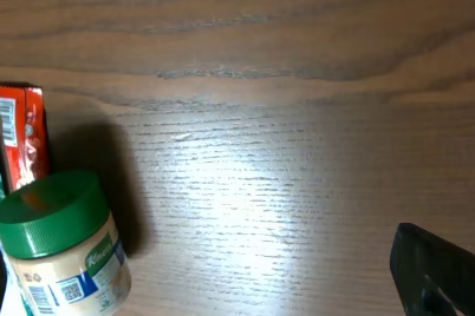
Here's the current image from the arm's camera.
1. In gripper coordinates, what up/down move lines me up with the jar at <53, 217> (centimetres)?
6.3 cm down.
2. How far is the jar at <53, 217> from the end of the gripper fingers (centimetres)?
13.9 cm.
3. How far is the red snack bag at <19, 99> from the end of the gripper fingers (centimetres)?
19.9 cm.
